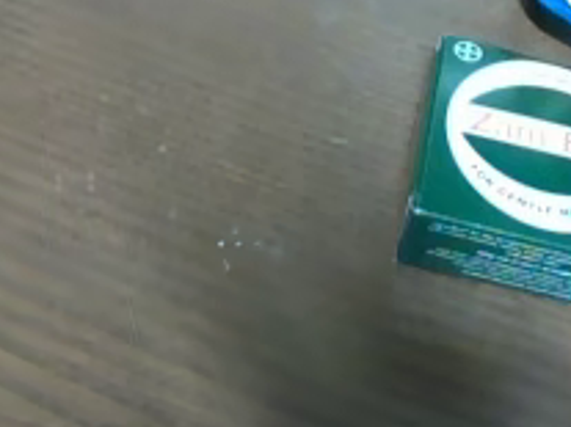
* **point <188, 230> range from camera:** 23 cm
* **point <492, 133>–point <188, 230> distance:** 8 cm
* **camera-to-point <492, 133> distance:** 23 cm
* **depth of point <310, 169>:** 25 cm
* **depth to point <536, 125>:** 23 cm
